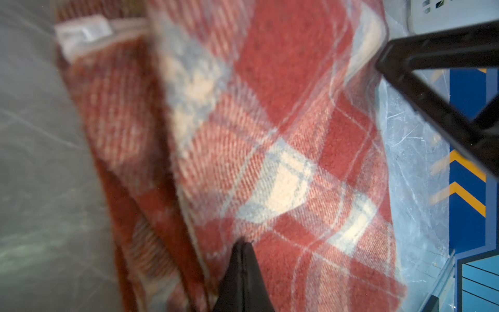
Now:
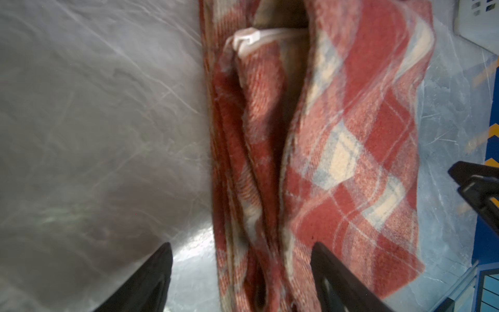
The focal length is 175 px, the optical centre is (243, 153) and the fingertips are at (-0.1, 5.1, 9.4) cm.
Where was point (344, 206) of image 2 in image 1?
[299, 239]
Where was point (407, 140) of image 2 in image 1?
[371, 148]
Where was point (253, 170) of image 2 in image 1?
[151, 228]
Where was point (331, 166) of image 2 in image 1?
[270, 197]
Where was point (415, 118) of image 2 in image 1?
[377, 122]
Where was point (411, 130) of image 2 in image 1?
[373, 137]
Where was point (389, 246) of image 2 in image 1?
[364, 272]
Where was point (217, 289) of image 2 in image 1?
out of view
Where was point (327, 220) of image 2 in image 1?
[280, 256]
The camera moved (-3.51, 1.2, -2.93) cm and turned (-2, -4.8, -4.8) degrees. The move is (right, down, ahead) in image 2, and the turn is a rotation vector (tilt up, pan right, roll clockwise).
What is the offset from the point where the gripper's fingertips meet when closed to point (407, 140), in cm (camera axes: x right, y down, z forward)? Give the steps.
In image 1: (371, 148)
Lens distortion: small
Without the rotation = (371, 148) rotated by (2, 4.8, 4.8) degrees = (395, 153)
Disparity in y = 153 - 140 = 13 px
Pixels from centre = 153 - 153 = 0 px
Depth = (focal length * move down - pixels from centre * move ahead) / disparity = (175 * 1.2 - 0 * (-2.93)) / 13 = (210 - 0) / 13 = 210 / 13 = 16.2 cm
Right of the camera = (x - centre x) * depth / focal length = (407 - 243) * 16.2 / 175 = 15.2 cm
Down from the camera = (y - centre y) * depth / focal length = (140 - 153) * 16.2 / 175 = -1.2 cm
From the fingertips = (right, down, depth) - fingertips = (15.2, -1.2, 16.2) - (-0.1, 5.1, 9.4) = (15.3, -6.3, 6.8) cm
Between the fingers? no
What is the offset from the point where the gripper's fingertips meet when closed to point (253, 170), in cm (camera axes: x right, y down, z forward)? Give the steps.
In image 1: (151, 228)
Lens distortion: small
Without the rotation = (151, 228) rotated by (2, 4.8, 4.8) degrees = (165, 211)
Disparity in x = 165 - 253 = -88 px
Pixels from centre = 165 - 243 = -78 px
Depth = (focal length * move right - pixels from centre * move ahead) / disparity = (175 * (-3.51) - (-78) * (-2.93)) / (-88) = (-614.25 - 228.54) / (-88) = -842.79 / (-88) = 9.6 cm
Right of the camera = (x - centre x) * depth / focal length = (253 - 243) * 9.6 / 175 = 0.5 cm
Down from the camera = (y - centre y) * depth / focal length = (170 - 153) * 9.6 / 175 = 0.9 cm
From the fingertips = (right, down, depth) - fingertips = (0.5, 0.9, 9.6) - (-0.1, 5.1, 9.4) = (0.6, -4.2, 0.2) cm
Between the fingers? no
